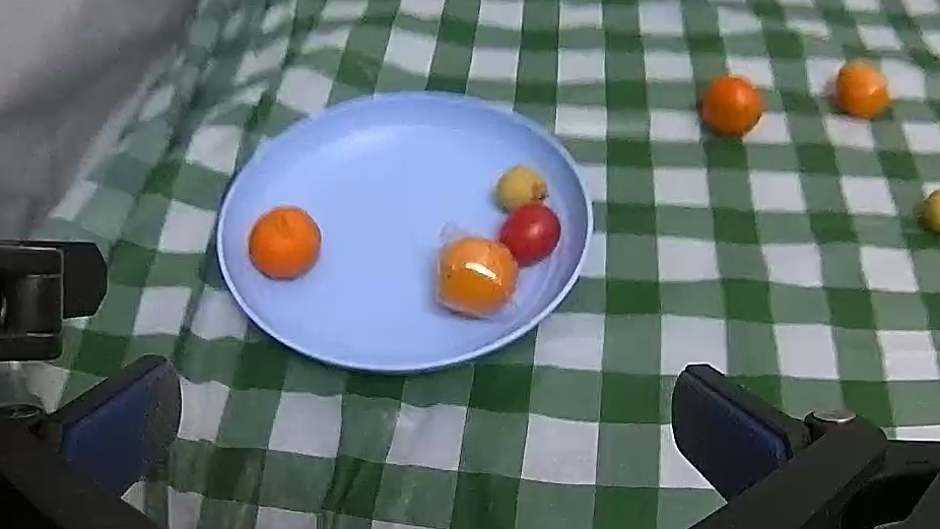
Q1. Which way should a wrist camera swing, right or left, to re-center its view from the small orange at 283,243 to the red tomato at 532,228?
A1. right

Q2. Always grabbing the rightmost remaining item in view, which of the red tomato at 532,228 or the small orange at 283,243 gets picked second?
A2. the small orange

